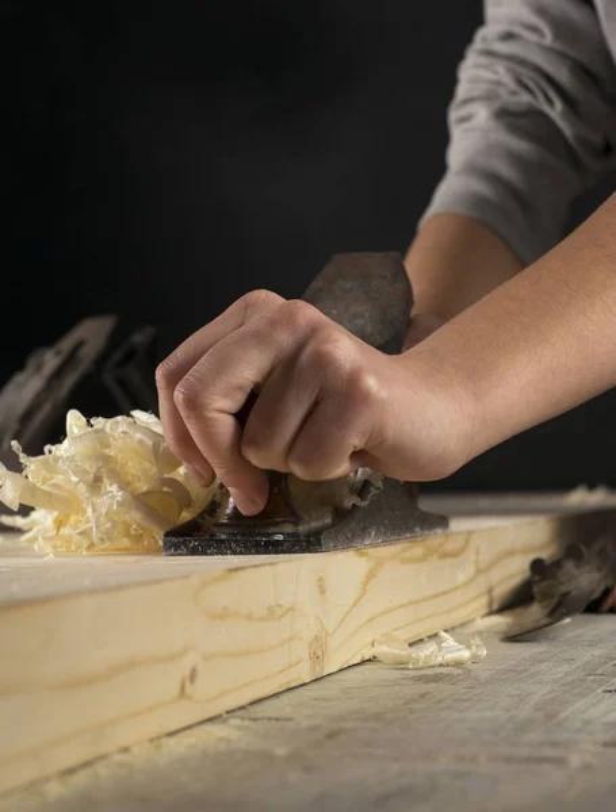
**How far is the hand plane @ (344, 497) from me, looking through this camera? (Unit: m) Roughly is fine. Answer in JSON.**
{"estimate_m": 0.86}

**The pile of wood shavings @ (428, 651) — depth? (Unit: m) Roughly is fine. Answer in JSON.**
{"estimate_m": 0.80}

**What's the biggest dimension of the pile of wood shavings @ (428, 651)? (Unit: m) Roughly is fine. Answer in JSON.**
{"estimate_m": 0.05}

